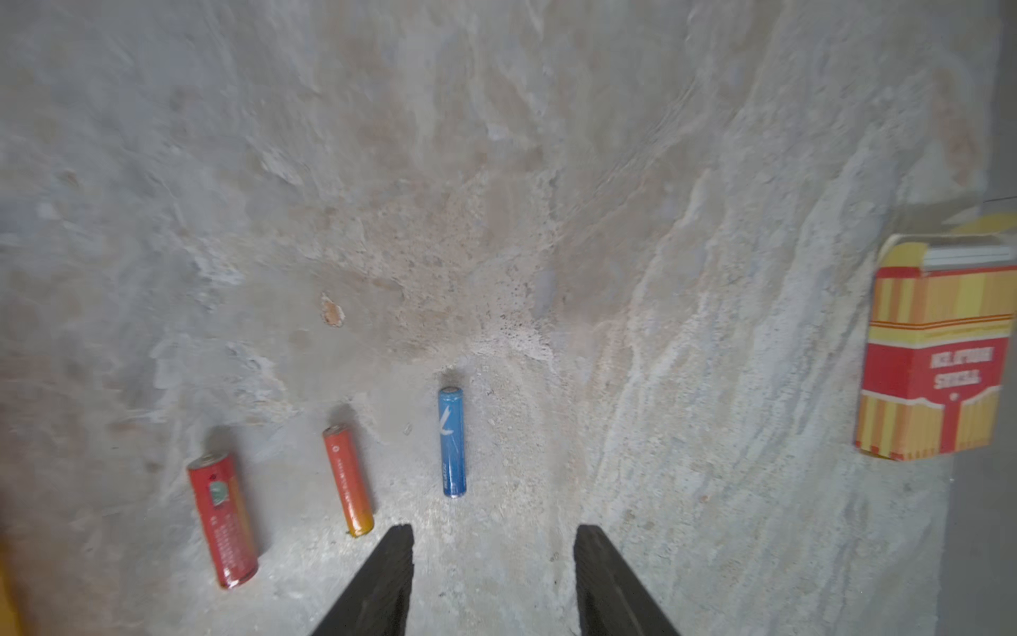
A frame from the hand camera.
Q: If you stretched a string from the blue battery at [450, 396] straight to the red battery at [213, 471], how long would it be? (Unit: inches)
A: 3.6 in
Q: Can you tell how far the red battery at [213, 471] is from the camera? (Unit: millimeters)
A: 133 mm
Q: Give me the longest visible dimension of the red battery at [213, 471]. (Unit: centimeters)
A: 5.0 cm
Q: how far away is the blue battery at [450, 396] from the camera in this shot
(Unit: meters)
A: 0.152 m
